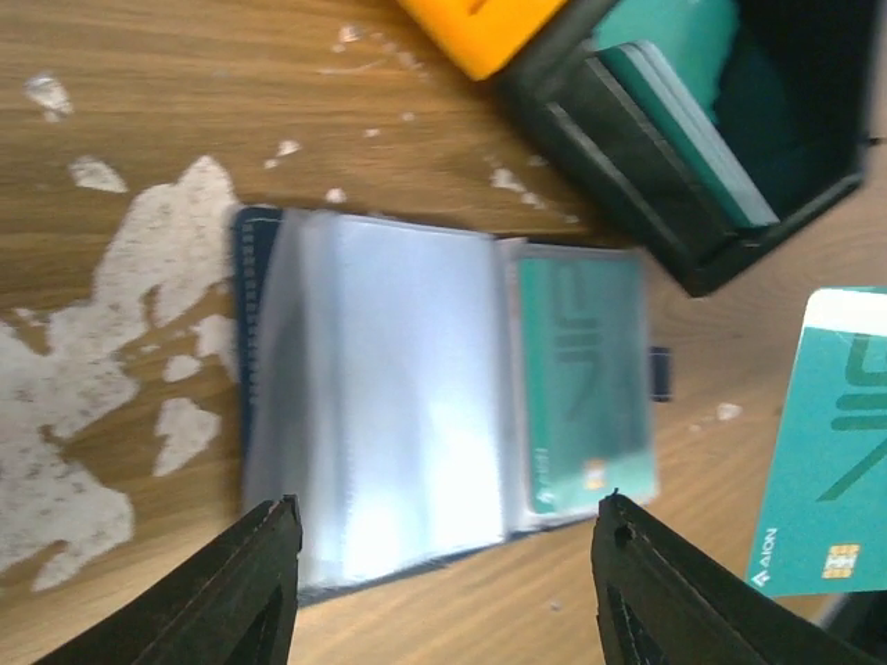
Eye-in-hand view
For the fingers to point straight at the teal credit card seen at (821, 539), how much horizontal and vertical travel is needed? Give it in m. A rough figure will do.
right 0.10 m and down 0.04 m

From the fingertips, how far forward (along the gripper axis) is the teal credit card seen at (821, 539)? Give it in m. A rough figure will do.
approximately 0.03 m

